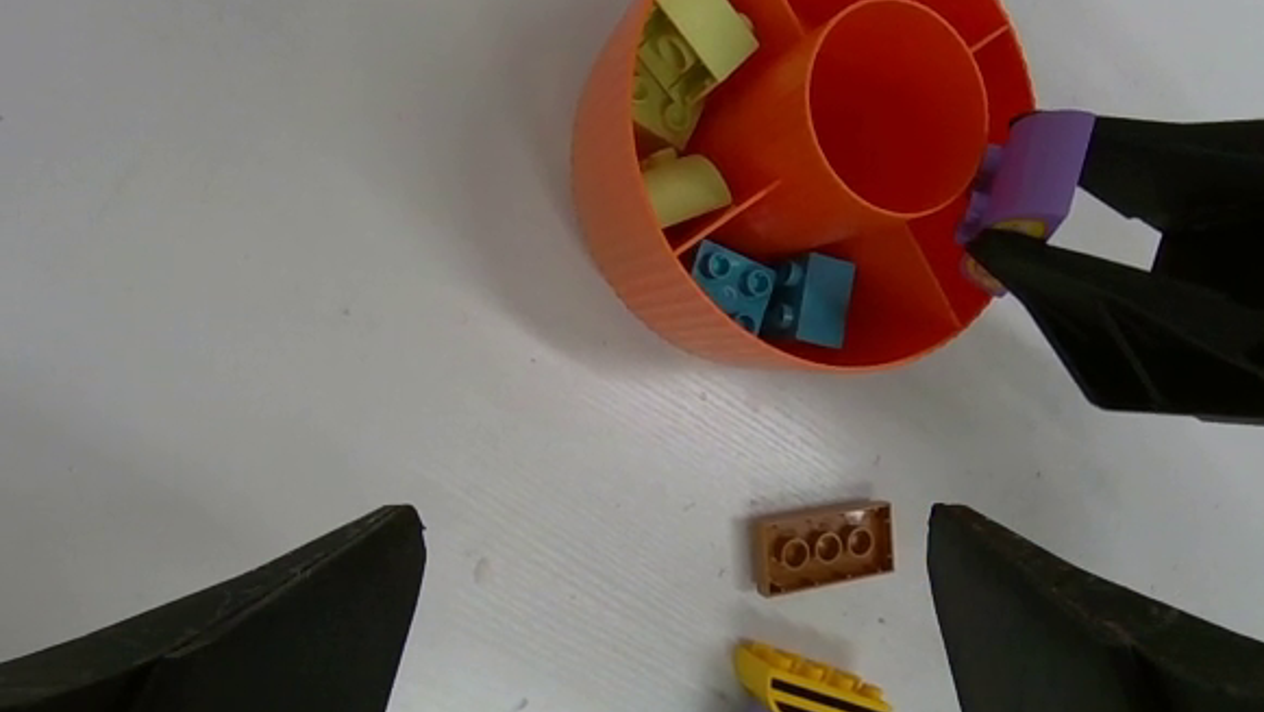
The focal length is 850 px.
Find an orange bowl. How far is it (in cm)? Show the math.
Location: (790, 144)
Endpoints: (591, 80), (973, 167)
Size in the image = √((973 − 591)² + (167 − 80)²) = 392 px
True size ≈ 11.9 cm
Depth = focal length × true size / size in the image = 850 × 11.9 / 392 = 25.8 cm
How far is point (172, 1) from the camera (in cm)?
27.1
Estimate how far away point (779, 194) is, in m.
0.257
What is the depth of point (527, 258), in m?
0.319
